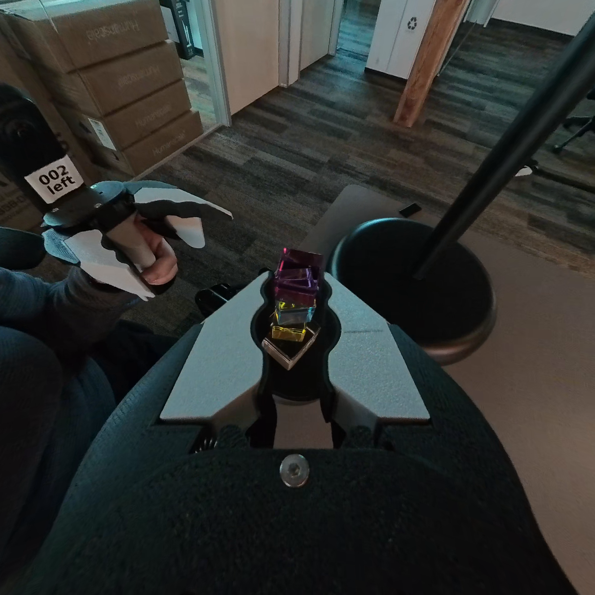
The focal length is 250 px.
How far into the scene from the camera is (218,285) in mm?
299

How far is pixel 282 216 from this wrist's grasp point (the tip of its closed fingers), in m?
1.56

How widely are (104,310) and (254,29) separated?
273.3 cm

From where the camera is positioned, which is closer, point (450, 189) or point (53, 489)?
point (53, 489)

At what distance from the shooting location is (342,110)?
2430 millimetres

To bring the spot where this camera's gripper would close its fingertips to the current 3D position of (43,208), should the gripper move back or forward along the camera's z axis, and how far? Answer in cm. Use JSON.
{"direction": "forward", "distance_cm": 7.5}

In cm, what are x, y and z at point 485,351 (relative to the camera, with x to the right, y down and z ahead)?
(25.0, 7.3, 33.3)

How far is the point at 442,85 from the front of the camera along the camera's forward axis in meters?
2.90

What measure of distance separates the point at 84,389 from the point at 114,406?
0.175 feet

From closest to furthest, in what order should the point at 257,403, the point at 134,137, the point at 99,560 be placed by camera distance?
1. the point at 99,560
2. the point at 257,403
3. the point at 134,137

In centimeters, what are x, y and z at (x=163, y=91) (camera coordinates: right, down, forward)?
(-87.2, -133.8, 162.4)

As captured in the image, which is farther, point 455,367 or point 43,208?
point 455,367

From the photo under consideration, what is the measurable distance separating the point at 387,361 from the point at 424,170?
2.40 metres

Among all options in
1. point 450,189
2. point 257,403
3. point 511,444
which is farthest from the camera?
point 450,189

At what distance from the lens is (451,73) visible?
311.1 centimetres

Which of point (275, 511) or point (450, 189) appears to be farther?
point (450, 189)

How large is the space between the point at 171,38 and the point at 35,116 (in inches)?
144.63

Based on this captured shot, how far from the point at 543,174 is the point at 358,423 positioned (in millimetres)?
3074

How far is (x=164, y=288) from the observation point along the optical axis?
0.30 m

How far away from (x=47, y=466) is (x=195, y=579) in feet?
1.25

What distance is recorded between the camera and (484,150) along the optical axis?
7.323 feet

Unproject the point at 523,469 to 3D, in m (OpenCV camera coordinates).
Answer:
(0.242, 0.184, 0.267)

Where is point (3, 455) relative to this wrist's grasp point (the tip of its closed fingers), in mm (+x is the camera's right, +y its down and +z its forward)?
(-276, 162, 81)

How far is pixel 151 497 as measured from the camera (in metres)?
0.05

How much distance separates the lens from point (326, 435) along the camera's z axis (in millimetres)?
272

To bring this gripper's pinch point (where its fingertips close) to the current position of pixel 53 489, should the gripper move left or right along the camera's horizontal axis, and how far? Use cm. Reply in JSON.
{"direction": "left", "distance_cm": 27.6}

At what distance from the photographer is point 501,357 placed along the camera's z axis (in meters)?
0.33
